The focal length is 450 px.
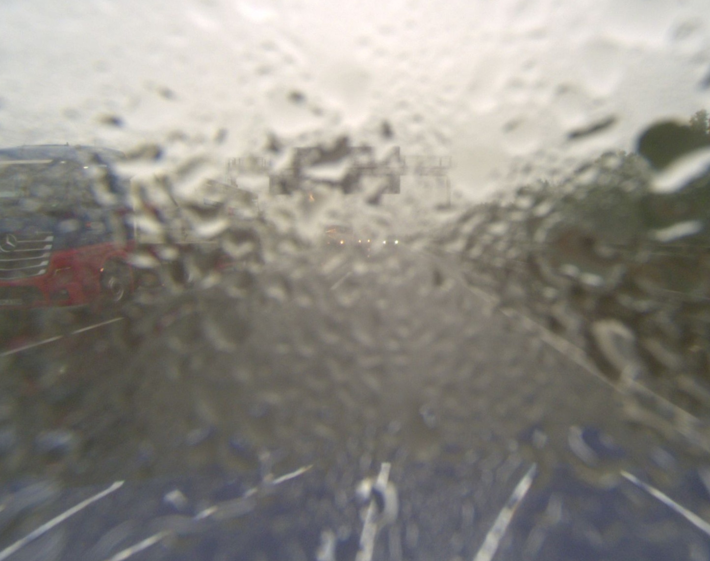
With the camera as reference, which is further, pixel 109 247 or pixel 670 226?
pixel 670 226

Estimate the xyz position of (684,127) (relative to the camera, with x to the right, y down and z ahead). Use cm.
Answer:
(3487, -1611, 4326)

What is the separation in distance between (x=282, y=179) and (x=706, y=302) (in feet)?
137

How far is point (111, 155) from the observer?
10555 millimetres

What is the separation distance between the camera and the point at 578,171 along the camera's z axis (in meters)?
72.6

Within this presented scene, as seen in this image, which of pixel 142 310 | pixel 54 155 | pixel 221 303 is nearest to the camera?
pixel 54 155

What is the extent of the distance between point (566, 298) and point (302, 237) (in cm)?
1869

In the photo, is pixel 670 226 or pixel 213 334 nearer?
pixel 213 334

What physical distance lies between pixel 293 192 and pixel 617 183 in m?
43.9

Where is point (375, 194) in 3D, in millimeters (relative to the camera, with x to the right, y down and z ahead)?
(2176, -8652, 43716)

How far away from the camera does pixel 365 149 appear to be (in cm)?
4351

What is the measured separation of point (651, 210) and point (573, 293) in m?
46.9

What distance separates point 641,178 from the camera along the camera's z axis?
53711mm

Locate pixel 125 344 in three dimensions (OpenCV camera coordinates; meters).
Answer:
(-3.74, 1.01, 7.80)

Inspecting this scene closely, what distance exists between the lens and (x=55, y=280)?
937cm

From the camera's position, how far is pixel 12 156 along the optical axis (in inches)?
391

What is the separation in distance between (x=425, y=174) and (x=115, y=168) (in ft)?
114

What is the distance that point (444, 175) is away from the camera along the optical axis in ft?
139

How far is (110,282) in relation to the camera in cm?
1031

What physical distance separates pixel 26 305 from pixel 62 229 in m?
1.62

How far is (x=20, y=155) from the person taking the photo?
9.91 metres

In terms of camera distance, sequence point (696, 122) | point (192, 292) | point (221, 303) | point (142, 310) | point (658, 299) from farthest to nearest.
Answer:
point (696, 122) > point (192, 292) > point (221, 303) > point (142, 310) > point (658, 299)

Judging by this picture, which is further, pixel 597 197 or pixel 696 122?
pixel 597 197
